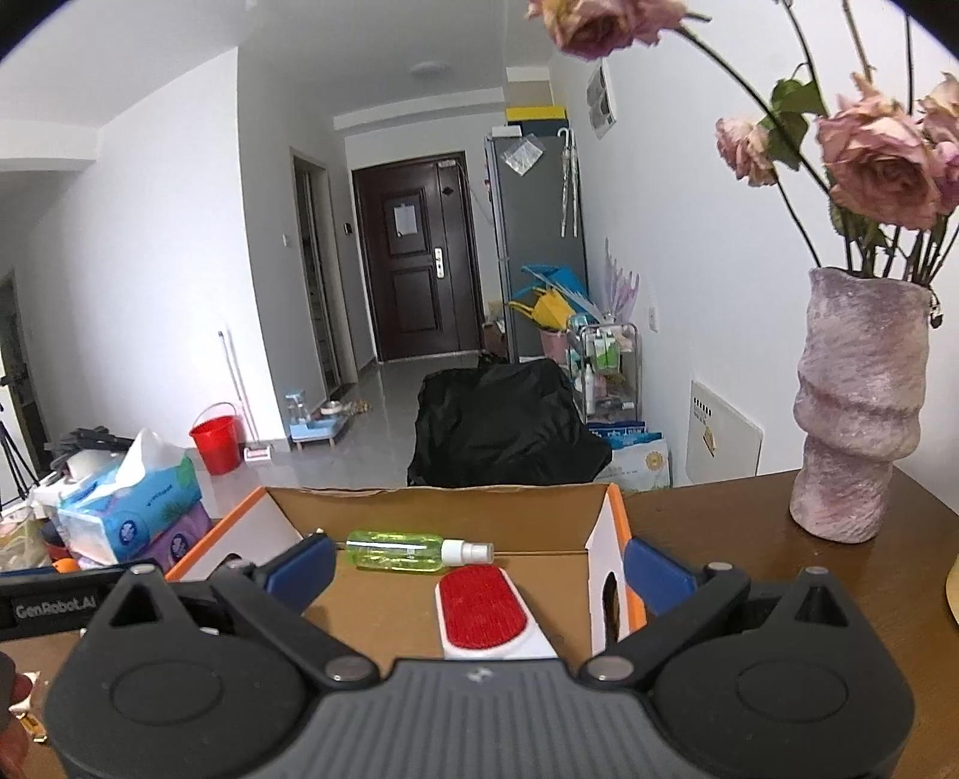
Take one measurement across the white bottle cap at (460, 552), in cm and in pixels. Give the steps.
Physical size ≈ 4.2 cm
Endpoints: (441, 552), (493, 552)
Apparent size = 493 - 441 = 52 px
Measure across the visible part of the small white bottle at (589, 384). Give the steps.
Physical size ≈ 22.2 cm
Endpoints: (589, 364), (589, 416)
Apparent size = 416 - 364 = 52 px
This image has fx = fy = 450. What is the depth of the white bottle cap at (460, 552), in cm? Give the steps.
Distance from the camera = focal length × physical size / apparent size = 450 × 4.2 / 52 = 36.3 cm
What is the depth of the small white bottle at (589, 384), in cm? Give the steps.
Distance from the camera = focal length × physical size / apparent size = 450 × 22.2 / 52 = 192.1 cm
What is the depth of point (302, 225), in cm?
312.0
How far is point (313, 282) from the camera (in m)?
3.33
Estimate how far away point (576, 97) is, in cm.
200.3
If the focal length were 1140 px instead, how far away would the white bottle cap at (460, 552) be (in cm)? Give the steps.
Distance from the camera = focal length × physical size / apparent size = 1140 × 4.2 / 52 = 92.1 cm
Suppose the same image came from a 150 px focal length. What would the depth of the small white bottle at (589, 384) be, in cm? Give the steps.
Distance from the camera = focal length × physical size / apparent size = 150 × 22.2 / 52 = 64.0 cm
